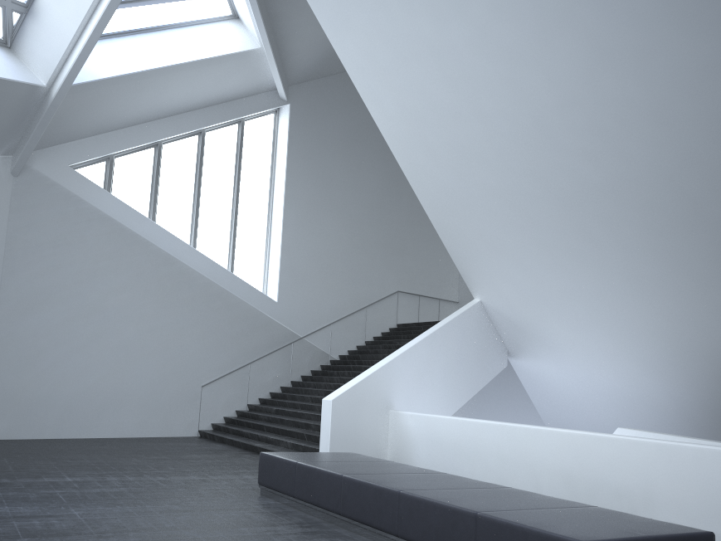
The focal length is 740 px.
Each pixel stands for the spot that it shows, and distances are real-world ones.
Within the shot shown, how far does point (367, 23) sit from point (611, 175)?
473 cm

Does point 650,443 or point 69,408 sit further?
point 69,408

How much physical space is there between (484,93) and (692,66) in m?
3.62

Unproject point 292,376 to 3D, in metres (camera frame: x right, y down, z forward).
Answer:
(-1.95, 3.03, 20.96)

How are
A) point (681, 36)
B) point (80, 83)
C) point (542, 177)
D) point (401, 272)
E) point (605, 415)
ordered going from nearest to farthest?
1. point (681, 36)
2. point (542, 177)
3. point (80, 83)
4. point (605, 415)
5. point (401, 272)

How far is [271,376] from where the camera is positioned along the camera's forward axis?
20.4 meters

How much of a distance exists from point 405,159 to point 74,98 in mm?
7036

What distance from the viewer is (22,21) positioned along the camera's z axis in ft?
45.1

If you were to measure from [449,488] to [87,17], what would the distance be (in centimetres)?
1071

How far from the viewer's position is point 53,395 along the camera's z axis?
15899 millimetres

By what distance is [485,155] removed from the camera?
41.6ft

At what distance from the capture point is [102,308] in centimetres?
1688

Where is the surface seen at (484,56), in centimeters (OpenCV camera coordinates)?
(178, -309, 1070)

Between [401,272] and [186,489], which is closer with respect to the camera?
[186,489]

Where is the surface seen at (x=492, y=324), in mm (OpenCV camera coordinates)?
(3253, 1323, 18275)

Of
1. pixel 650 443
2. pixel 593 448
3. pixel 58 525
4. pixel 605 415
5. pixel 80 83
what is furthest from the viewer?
pixel 605 415

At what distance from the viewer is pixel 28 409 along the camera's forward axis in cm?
1549

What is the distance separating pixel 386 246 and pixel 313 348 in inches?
184

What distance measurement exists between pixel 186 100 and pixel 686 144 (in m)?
12.8

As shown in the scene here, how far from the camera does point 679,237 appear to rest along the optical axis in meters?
10.6

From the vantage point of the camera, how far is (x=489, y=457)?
11709mm

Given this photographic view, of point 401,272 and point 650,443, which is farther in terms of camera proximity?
point 401,272

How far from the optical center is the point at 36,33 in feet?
45.2
